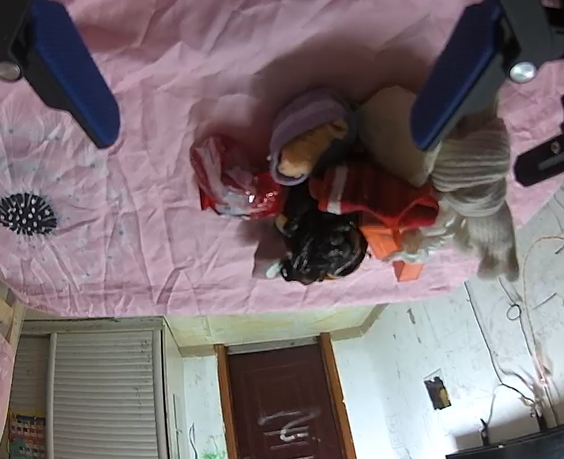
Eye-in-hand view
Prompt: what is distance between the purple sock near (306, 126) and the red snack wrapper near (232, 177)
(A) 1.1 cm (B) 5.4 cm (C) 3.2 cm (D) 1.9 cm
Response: B

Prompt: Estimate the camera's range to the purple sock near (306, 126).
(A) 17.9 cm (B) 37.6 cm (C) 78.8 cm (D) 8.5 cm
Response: A

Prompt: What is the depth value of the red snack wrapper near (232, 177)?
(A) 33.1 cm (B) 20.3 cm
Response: B

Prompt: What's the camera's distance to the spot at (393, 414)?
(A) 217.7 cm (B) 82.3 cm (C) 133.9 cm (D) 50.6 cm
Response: A

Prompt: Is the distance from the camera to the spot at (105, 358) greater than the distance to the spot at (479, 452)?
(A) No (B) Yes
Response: B

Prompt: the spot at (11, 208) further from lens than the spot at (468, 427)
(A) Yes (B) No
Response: B

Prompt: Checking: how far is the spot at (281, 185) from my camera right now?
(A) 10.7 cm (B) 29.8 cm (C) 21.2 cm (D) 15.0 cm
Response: C

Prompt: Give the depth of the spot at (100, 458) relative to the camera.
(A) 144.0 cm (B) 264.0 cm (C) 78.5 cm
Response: A

